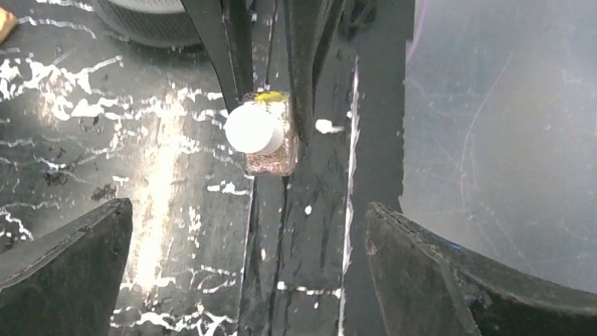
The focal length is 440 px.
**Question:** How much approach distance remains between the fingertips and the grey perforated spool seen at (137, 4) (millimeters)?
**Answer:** 289 millimeters

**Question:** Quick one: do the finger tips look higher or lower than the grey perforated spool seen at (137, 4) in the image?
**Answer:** lower

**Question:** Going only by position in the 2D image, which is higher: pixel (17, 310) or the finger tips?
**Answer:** the finger tips

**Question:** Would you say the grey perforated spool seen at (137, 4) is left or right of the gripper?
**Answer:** left

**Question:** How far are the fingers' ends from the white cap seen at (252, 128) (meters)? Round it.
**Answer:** 0.03 meters

